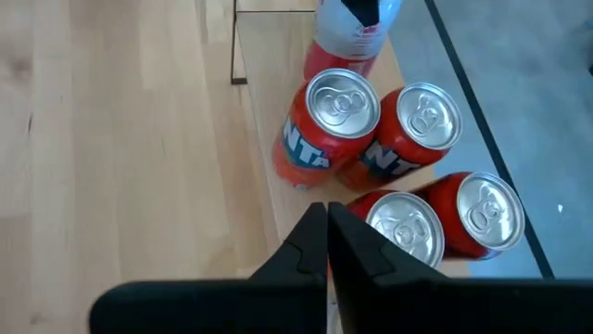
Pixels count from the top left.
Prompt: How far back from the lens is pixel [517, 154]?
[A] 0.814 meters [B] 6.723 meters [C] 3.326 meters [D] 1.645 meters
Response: D

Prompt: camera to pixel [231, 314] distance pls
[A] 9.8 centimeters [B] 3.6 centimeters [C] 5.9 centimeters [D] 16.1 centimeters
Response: B

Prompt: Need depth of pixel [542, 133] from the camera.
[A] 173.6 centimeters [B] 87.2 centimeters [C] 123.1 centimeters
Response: A

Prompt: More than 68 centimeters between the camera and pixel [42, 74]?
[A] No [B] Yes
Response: A

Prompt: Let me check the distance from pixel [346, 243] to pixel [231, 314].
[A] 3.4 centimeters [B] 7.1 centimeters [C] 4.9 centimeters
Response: C

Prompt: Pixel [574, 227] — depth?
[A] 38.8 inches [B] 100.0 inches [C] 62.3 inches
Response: C

